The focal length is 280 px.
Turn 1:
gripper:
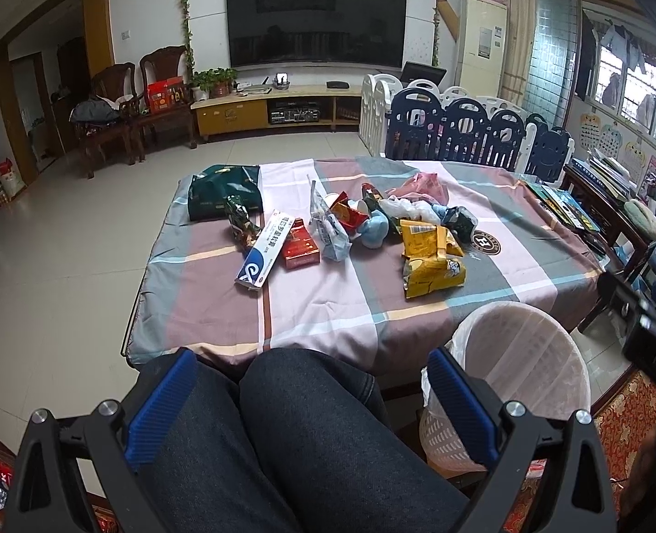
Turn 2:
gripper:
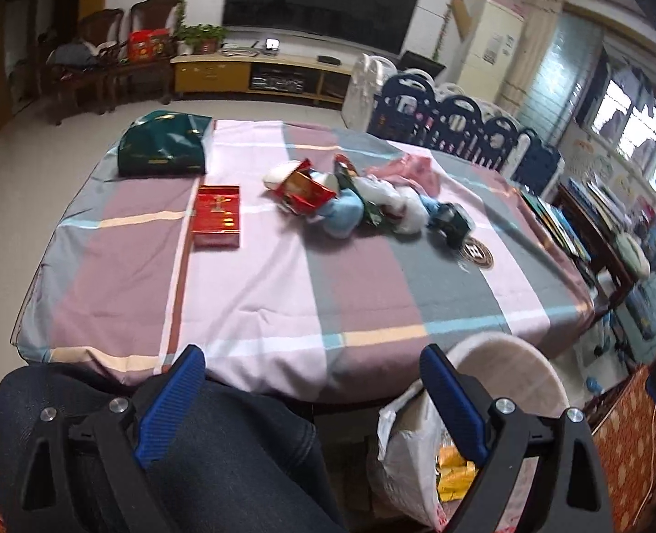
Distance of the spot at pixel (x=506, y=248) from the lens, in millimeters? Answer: 480 mm
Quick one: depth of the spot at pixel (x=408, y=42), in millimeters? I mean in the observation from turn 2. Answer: 2035 mm
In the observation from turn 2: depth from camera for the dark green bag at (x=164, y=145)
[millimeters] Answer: 353 mm
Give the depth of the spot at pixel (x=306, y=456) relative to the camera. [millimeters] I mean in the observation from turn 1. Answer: 201 mm
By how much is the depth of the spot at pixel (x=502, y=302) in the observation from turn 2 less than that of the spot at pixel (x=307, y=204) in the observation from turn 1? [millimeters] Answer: 216 mm
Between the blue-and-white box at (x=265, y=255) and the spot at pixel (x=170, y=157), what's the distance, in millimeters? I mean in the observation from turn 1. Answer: 2273 mm
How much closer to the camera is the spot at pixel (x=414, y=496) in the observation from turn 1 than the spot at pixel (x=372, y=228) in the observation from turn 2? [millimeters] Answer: 241 mm
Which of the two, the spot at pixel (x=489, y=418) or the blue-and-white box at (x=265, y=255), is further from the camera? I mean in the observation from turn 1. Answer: the blue-and-white box at (x=265, y=255)
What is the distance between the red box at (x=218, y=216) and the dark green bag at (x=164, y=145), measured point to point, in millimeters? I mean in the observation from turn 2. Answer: 176 mm
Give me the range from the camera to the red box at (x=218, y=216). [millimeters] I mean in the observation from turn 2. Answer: 319 mm
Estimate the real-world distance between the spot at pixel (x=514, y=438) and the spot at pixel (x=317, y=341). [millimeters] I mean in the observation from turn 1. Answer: 313 mm
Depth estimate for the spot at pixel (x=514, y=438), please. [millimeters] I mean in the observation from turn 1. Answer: 52 mm
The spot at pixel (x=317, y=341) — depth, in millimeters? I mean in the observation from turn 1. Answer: 354 mm
